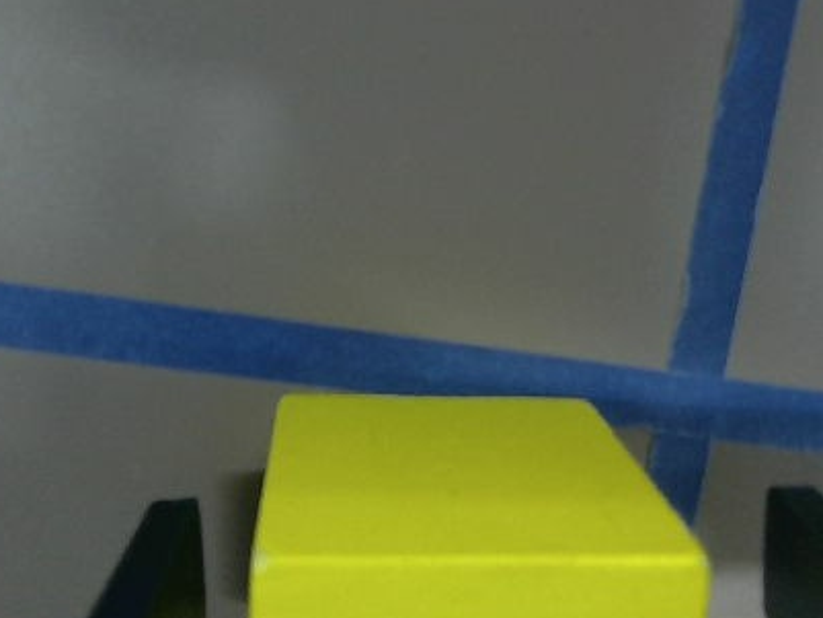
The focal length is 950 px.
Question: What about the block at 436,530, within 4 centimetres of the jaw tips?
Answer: no

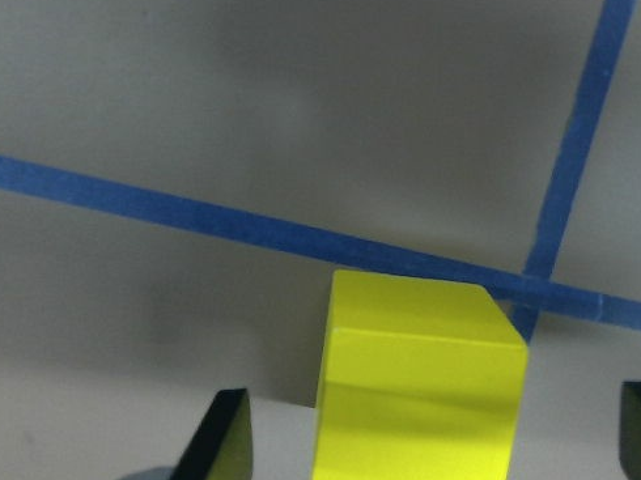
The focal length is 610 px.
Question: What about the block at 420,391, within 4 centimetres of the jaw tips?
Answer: yes

